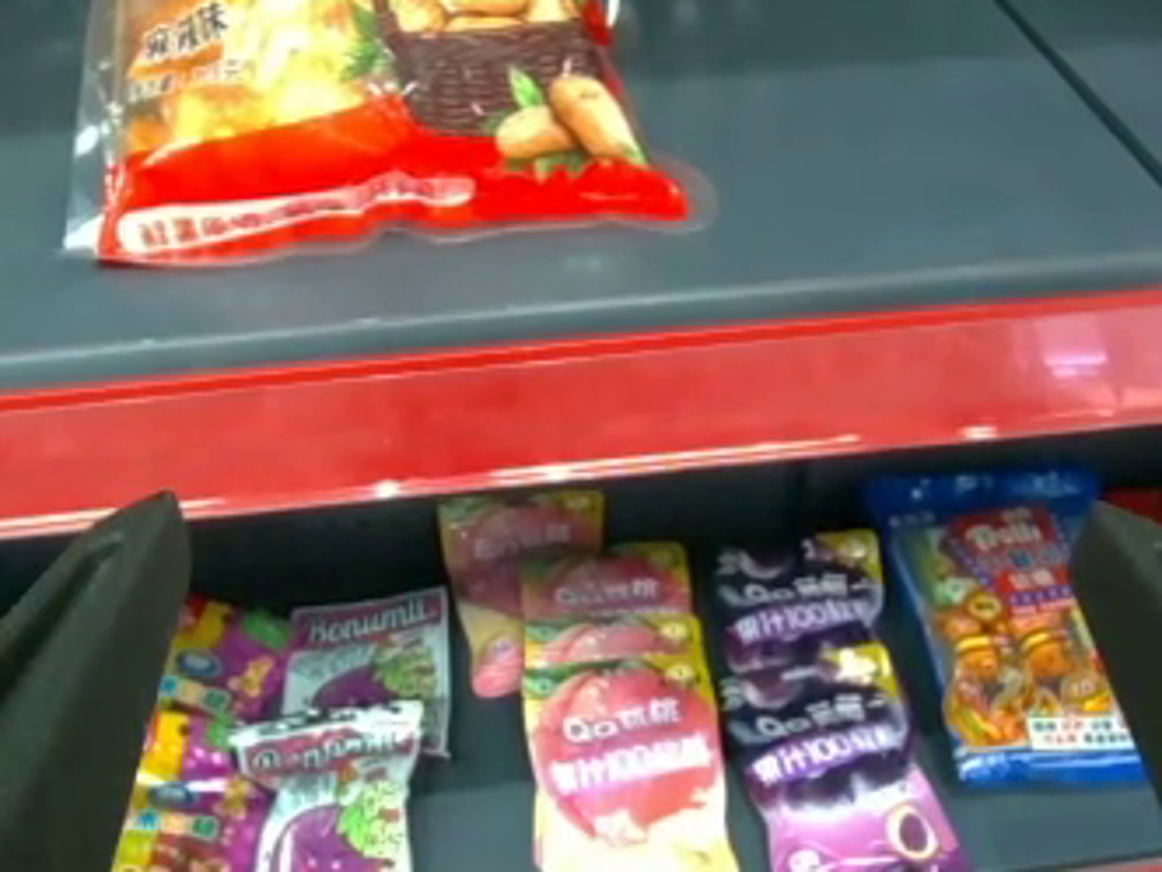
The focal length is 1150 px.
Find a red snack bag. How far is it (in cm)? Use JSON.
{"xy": [369, 82], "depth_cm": 32.1}
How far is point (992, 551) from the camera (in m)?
0.750
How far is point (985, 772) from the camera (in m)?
0.667
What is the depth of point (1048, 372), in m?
0.328
